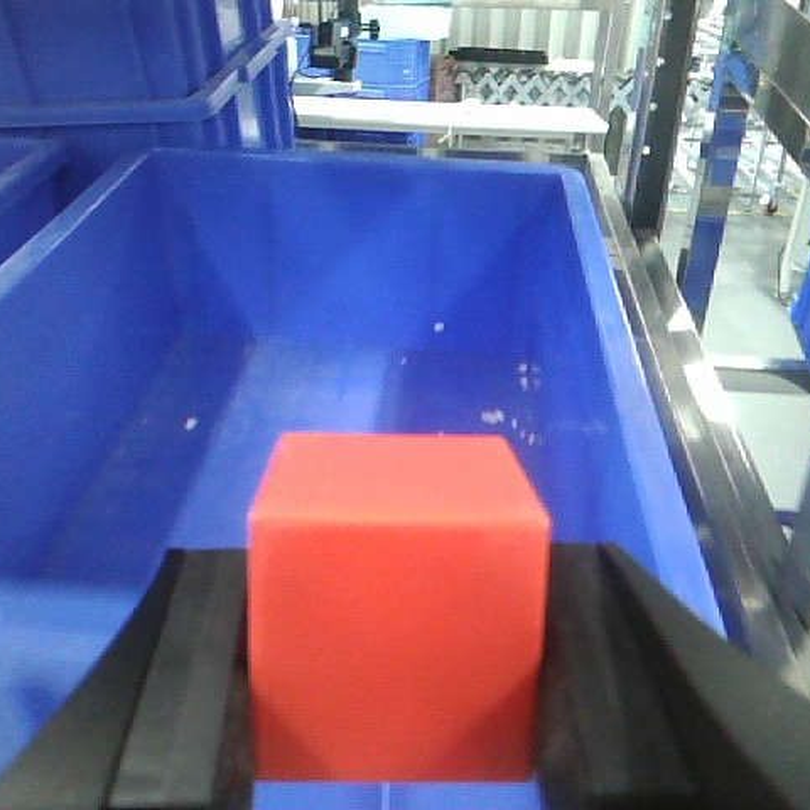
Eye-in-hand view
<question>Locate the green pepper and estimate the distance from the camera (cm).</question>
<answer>not in the image</answer>
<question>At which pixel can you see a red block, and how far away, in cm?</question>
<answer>column 399, row 599, 9 cm</answer>
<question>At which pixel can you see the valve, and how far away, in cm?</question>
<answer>not visible</answer>
